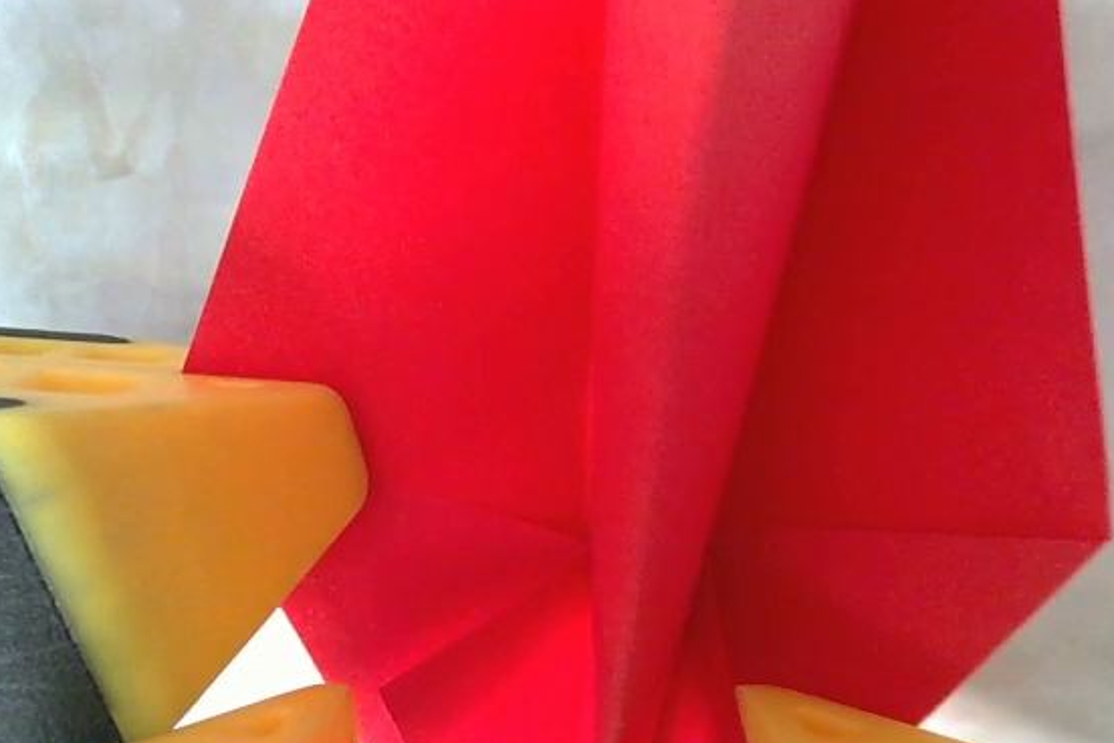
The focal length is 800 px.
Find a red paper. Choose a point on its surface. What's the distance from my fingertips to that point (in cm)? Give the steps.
Where the fingertips would meet: pixel (545, 722), depth ~ 9.3 cm
Red paper: pixel (818, 414), depth ~ 9.3 cm
Ahead = object depth - fingertip depth = 9.3 - 9.3 = 0.0 cm
Right of the fingertips ~ 3.2 cm
Down from the fingertips ~ -3.6 cm
Straight-line distance = sqrt(ahead**2 + right**2 + down**2) = sqrt(0.0**2 + 3.2**2 + (-3.6)**2) = 4.8 cm
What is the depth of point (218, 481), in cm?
7.8
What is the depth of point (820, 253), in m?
0.090
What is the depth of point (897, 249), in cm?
8.8
